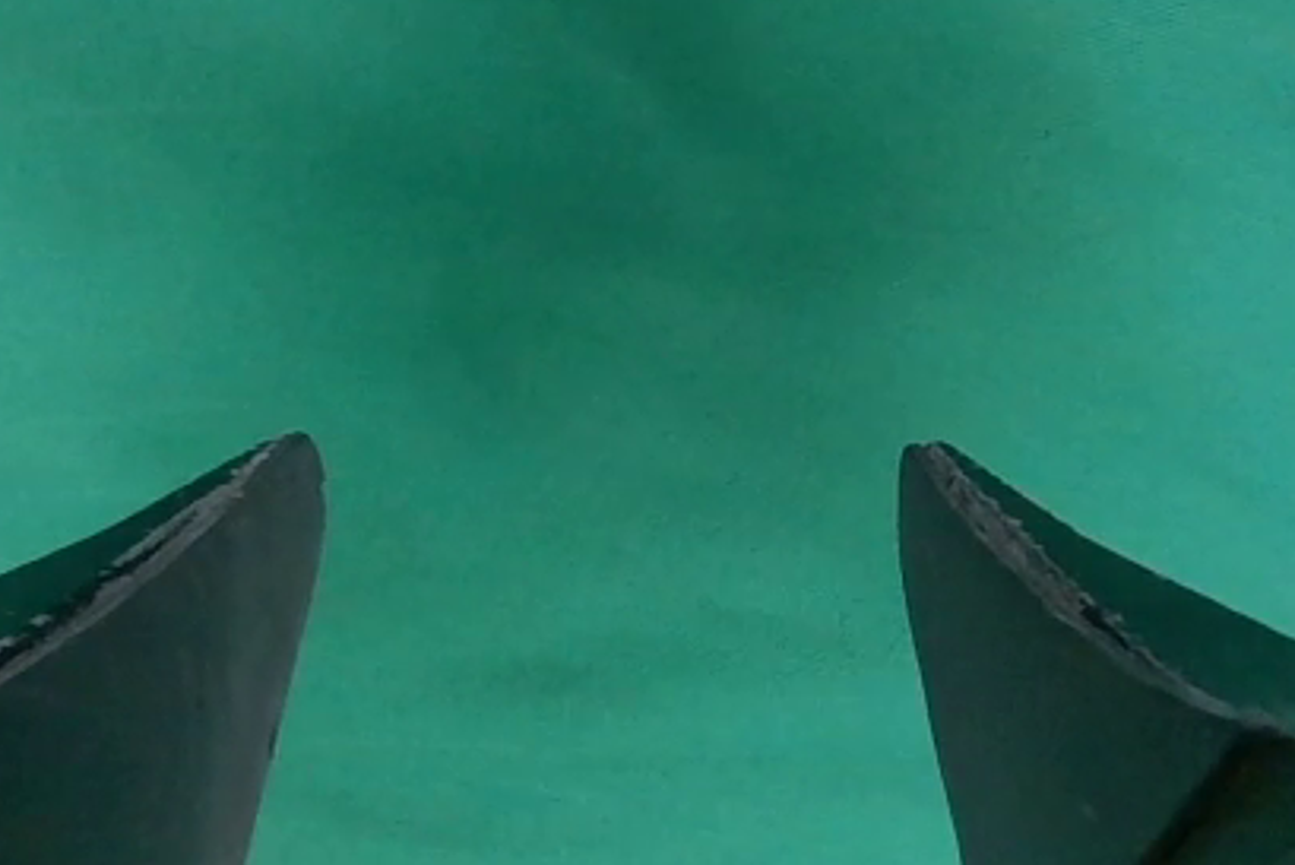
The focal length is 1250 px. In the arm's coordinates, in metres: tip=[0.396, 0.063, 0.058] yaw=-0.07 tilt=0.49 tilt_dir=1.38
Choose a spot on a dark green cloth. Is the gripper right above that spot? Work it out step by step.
Dark green cloth: at (622, 39)
Where the gripper would land: (608, 333)
Error right in the image ≈ 0.002 m
Error up in the image ≈ 0.043 m
Image right, in the arm's axes = (cos(yaw), sin(yaw)) = (cos(-0.07), sin(-0.07)) = (0.998, -0.070)
Image up, in the arm's axes = (-sin(yaw), cos(yaw)) = (0.070, 0.998)
Move = error right × image right + error up × image up = 0.002 × (0.998, -0.070) + 0.043 × (0.070, 0.998) = (0.005, 0.043) m
Goal = tip + move = (0.396, 0.063) + (0.005, 0.043) = (0.401, 0.106) m
Distance to move = √(0.005² + 0.043²) = 0.043 m
Lined up (within 0.02 m)? 0.043 ≥ 0.02, so no
